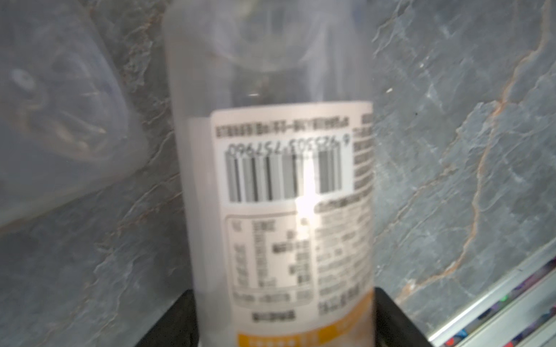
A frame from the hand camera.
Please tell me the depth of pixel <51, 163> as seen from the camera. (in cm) 9.5 cm
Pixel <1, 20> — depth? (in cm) 8.5 cm
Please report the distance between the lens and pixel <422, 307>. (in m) 0.135 m
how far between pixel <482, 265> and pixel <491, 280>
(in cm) 1.2 cm
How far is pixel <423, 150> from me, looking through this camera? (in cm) 12.0 cm
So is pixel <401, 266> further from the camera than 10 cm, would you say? yes
